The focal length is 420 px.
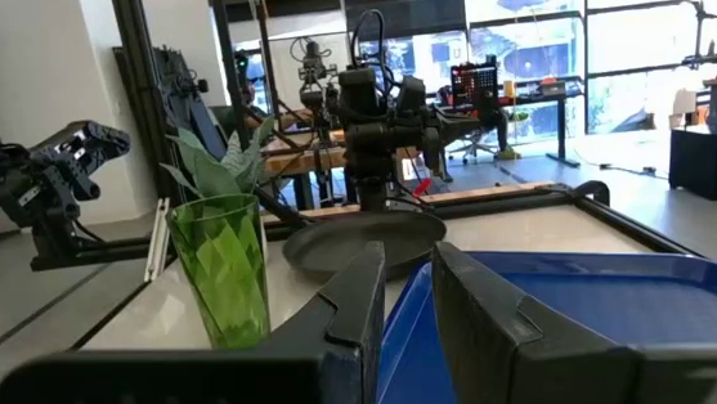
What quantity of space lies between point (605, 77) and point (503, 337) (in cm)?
580.2

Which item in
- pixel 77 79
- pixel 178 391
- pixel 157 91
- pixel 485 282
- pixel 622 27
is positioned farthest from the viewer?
pixel 622 27

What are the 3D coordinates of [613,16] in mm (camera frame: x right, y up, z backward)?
(2935, 2141, -4604)

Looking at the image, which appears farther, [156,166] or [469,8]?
[469,8]

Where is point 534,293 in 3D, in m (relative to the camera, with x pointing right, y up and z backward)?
(0.208, -0.109, -0.485)

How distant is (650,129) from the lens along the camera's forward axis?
4.861 metres

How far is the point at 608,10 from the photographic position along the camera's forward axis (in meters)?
4.599

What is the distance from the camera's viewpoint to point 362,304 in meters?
0.072

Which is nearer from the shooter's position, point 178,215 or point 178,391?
point 178,391

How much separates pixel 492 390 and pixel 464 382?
1.5 centimetres

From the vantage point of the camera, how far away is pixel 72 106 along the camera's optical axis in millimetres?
3474

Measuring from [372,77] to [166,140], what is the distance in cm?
39.9

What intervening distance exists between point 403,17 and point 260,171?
193.73 inches

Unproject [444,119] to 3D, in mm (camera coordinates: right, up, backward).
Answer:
(134, 129, -643)

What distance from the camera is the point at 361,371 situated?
6.1 cm

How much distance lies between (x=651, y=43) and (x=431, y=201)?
5.251 m

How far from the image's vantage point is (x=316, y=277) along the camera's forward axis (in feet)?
1.991

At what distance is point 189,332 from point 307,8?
507.4 centimetres

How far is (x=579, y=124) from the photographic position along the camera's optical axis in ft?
16.552

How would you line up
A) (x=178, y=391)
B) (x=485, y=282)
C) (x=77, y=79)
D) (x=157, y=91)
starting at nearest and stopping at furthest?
1. (x=178, y=391)
2. (x=485, y=282)
3. (x=157, y=91)
4. (x=77, y=79)

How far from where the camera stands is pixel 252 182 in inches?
25.90

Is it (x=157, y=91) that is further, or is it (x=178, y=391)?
(x=157, y=91)

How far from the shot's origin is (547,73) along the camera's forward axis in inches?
199.10
